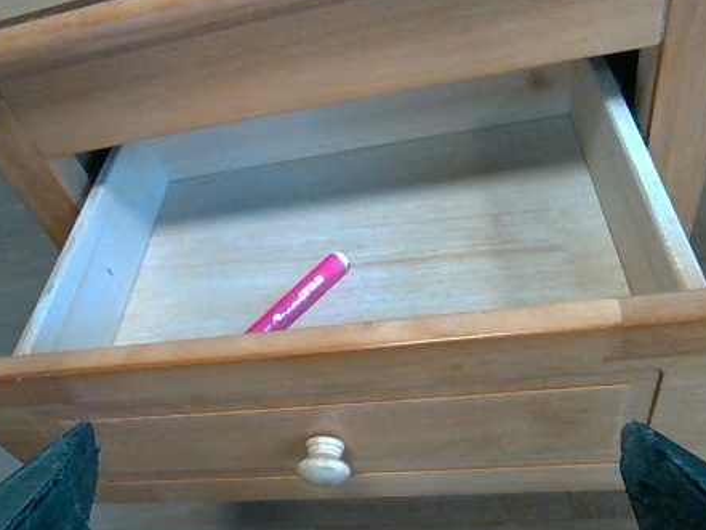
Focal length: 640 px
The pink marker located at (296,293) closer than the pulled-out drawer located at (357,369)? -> no
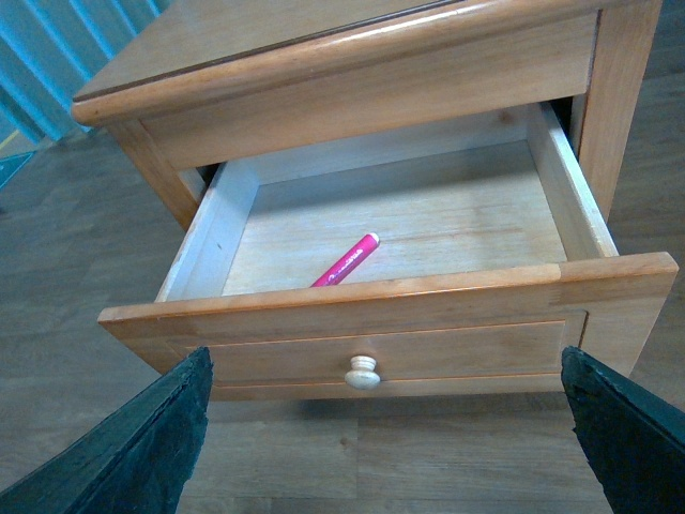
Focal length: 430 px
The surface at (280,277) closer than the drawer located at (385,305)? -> no
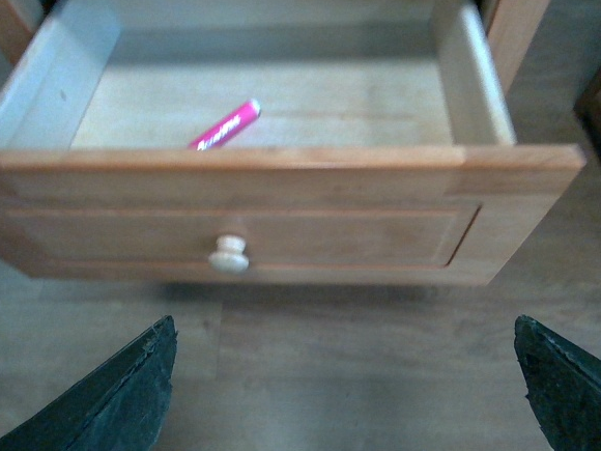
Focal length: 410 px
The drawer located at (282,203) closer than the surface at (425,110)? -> yes
